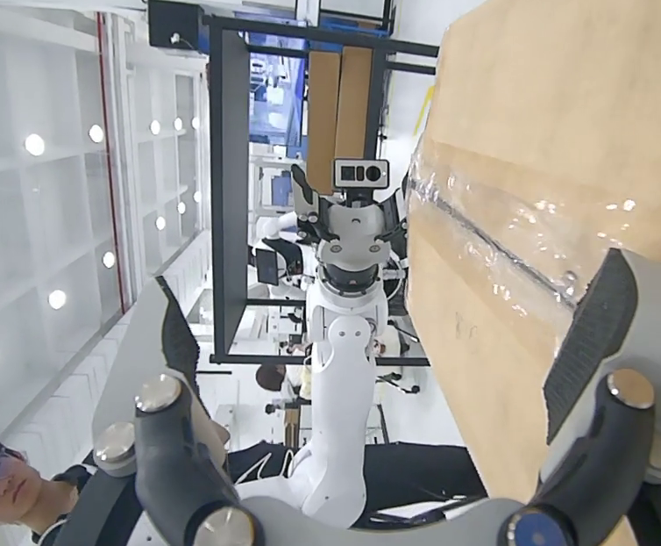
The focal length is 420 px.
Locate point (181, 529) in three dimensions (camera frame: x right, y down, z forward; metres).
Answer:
(-0.021, 0.037, 0.067)

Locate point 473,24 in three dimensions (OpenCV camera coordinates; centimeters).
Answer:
(8.6, -15.0, 24.0)

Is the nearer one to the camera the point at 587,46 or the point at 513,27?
the point at 587,46

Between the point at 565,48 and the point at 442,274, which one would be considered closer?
the point at 565,48

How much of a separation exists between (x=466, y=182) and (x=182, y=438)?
20.2 cm

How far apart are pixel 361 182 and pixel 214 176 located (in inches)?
21.45

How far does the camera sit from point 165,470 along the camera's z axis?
0.239ft

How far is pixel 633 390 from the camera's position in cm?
6.6

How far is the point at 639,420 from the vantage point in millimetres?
64

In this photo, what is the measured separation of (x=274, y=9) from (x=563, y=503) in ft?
16.002

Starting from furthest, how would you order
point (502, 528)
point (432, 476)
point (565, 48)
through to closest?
point (432, 476)
point (565, 48)
point (502, 528)

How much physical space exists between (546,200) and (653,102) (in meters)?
0.055

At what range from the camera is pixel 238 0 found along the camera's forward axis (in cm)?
411.4

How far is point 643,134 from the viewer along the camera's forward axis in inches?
4.09

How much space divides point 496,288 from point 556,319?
0.051 meters

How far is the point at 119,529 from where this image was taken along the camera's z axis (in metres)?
0.080

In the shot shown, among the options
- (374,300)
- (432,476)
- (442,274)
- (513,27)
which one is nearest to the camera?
(513,27)

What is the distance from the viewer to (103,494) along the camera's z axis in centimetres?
8.1

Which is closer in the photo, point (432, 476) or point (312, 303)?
point (312, 303)

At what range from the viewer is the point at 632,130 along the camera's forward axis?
4.24 inches

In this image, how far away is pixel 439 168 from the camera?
291 millimetres

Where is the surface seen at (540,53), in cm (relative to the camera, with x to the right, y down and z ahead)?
(8.7, -9.1, 16.1)
